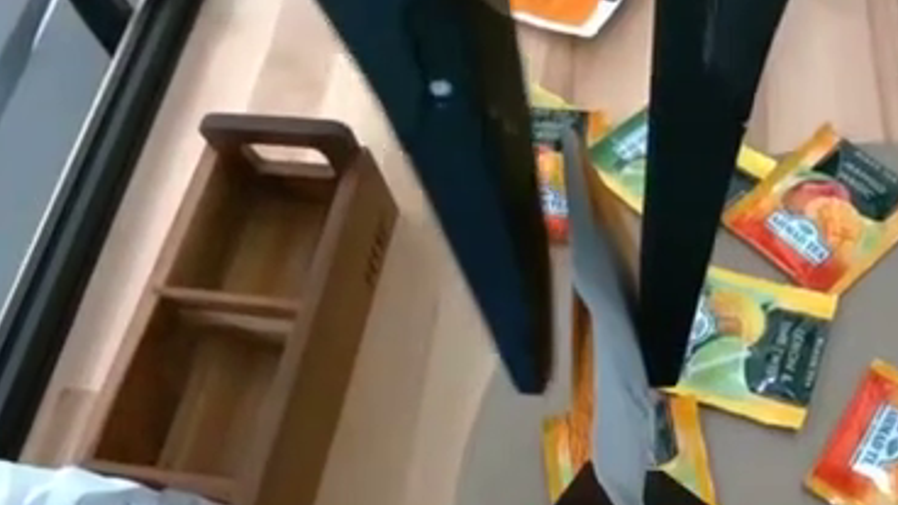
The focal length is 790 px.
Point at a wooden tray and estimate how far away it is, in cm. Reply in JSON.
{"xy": [220, 406], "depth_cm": 35.1}
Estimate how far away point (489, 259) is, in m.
0.102
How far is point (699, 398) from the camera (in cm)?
33.4
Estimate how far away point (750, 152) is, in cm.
38.4
